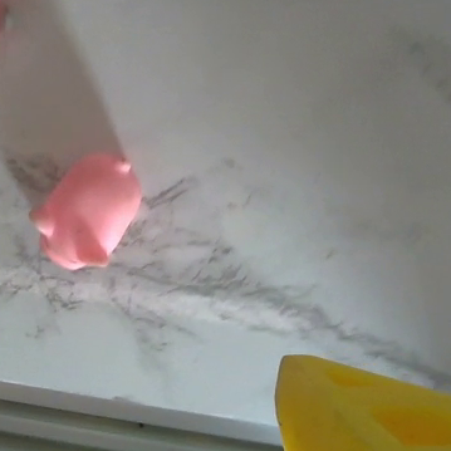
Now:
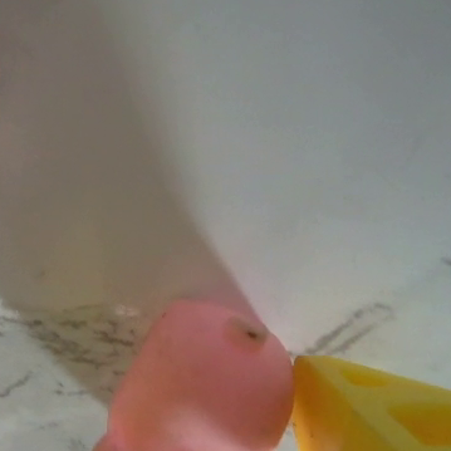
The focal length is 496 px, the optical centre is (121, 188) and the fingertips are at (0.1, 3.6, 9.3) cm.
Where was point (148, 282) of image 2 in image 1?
[79, 146]
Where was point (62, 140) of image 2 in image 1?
[48, 60]
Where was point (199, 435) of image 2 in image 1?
[87, 207]
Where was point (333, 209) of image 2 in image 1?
[176, 123]
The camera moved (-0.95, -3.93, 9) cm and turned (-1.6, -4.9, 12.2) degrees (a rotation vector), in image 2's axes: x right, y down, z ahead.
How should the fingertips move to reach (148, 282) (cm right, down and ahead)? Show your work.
Match in image 1: (79, 146)
Lens distortion: small
Without the rotation = (79, 146) rotated by (1.6, 4.9, -12.2) degrees = (112, 138)
Parallax in y = 138 − 282 = -144 px
Pixels from centre = 138 − 188 = -50 px
Depth = (focal length × move down − pixels from centre × move ahead) ÷ parallax = (496 × (-3.93) − (-50) × 9) ÷ (-144) = (-1949.28 − (-450)) ÷ (-144) = -1499.28 ÷ (-144) = 10.4 cm
Right of the camera = (x − centre x) × depth ÷ focal length = (148 − 121) × 10.4 ÷ 496 = 0.6 cm
Down from the camera = (y − centre y) × depth ÷ focal length = (282 − 188) × 10.4 ÷ 496 = 2.0 cm
From the fingertips = (right, down, depth) − fingertips = (0.6, 2.0, 10.4) − (0.1, 3.6, 9.3) = (0.5, -1.6, 1.1) cm
Would closing now pinch that exact spot? no
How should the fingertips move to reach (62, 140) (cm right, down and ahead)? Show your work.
Match in image 1: (48, 60)
Lens distortion: small
Without the rotation = (48, 60) rotated by (1.6, 4.9, -12.2) degrees = (64, 61)
Parallax in y = 61 − 140 = -79 px
Pixels from centre = 61 − 188 = -127 px
Depth = (focal length × move down − pixels from centre × move ahead) ÷ parallax = (496 × (-3.93) − (-127) × 9) ÷ (-79) = (-1949.28 − (-1143)) ÷ (-79) = -806.28 ÷ (-79) = 10.2 cm
Right of the camera = (x − centre x) × depth ÷ focal length = (62 − 121) × 10.2 ÷ 496 = -1.2 cm
Down from the camera = (y − centre y) × depth ÷ focal length = (140 − 188) × 10.2 ÷ 496 = -1.0 cm
From the fingertips = (right, down, depth) − fingertips = (-1.2, -1.0, 10.2) − (0.1, 3.6, 9.3) = (-1.3, -4.6, 0.9) cm
Would closing now pinch that exact spot? no
